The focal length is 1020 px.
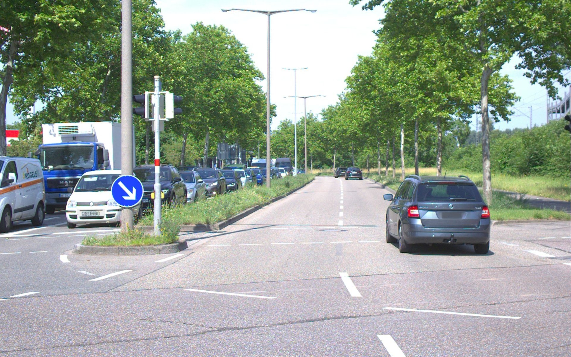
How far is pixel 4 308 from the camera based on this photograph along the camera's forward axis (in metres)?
11.5

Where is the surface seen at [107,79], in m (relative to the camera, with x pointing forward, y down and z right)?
(50.77, -4.72, -8.79)

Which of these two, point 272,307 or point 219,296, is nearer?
point 272,307

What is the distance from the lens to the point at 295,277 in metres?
14.9

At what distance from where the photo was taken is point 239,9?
56.3 m

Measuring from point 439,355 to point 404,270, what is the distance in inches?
292

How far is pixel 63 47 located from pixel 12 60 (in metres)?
2.53

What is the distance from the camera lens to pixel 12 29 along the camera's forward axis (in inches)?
1612

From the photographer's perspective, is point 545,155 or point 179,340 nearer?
point 179,340

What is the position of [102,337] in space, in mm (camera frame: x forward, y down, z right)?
(9438, 1495, -1676)

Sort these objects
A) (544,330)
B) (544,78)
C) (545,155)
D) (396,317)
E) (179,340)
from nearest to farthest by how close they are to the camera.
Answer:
(179,340), (544,330), (396,317), (544,78), (545,155)

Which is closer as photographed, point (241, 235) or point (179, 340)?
point (179, 340)

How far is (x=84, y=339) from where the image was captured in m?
9.41

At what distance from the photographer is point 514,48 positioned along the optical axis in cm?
3134

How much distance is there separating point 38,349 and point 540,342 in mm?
4412

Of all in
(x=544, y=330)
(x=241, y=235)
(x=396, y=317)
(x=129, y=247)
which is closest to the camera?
(x=544, y=330)

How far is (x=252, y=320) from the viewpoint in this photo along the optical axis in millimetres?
10490

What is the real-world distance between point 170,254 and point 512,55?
16213 millimetres

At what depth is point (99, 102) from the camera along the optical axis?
50.3 metres

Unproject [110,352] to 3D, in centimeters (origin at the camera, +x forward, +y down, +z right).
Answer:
(867, 150, -147)

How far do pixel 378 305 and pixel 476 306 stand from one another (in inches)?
44.1

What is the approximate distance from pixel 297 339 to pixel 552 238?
1575 centimetres

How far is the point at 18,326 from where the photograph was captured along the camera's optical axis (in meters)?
10.2
